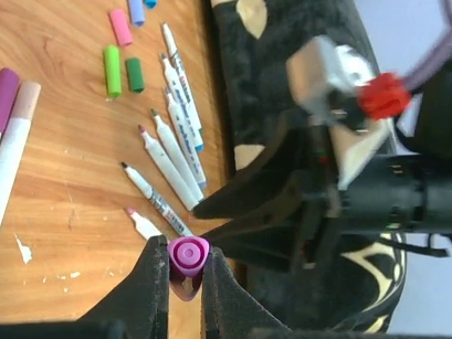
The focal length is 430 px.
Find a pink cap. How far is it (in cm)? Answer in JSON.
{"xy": [119, 23], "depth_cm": 38.2}
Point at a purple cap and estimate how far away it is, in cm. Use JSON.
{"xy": [3, 89], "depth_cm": 24.2}
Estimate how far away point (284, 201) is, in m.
0.277
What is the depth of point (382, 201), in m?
0.281
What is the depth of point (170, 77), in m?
0.459
